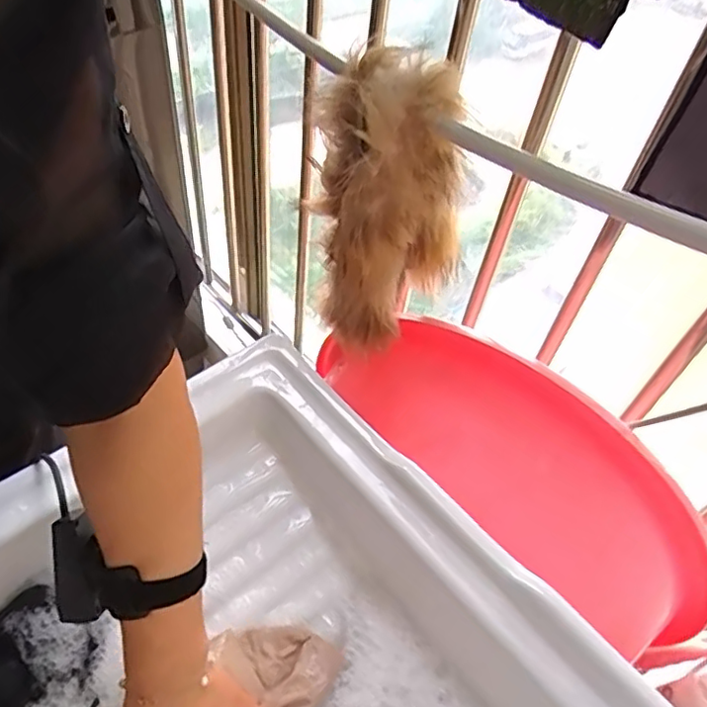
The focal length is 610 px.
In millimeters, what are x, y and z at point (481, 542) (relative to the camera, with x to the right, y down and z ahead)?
(98, 145, 472)

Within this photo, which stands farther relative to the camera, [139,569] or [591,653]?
[591,653]

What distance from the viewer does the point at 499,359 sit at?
1.929ft

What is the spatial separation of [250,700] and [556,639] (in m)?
0.226

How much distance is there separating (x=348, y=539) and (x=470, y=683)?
0.147 metres

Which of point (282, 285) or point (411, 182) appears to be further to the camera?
point (282, 285)

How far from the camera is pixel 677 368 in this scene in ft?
2.027

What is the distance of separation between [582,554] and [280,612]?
0.308 metres

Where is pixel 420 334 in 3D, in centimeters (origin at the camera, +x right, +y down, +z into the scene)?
(7.0, -2.0, 63.9)

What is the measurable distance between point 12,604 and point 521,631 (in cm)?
39.0

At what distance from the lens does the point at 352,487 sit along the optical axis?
531 mm

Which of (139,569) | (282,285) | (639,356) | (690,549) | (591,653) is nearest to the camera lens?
(139,569)

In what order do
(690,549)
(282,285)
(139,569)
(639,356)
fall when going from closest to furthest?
(139,569) < (690,549) < (639,356) < (282,285)

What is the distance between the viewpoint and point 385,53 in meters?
0.520

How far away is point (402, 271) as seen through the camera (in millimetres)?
604

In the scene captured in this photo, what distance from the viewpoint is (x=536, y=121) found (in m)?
0.582

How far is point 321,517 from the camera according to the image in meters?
0.551

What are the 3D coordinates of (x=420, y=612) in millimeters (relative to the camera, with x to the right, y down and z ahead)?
(55, 214, 505)

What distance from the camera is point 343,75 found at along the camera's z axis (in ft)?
1.737

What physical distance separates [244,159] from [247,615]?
77.7 cm

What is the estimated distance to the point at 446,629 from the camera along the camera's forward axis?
49.1 cm

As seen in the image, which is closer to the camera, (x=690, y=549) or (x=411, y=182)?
(x=411, y=182)

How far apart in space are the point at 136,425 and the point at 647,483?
46.3 centimetres
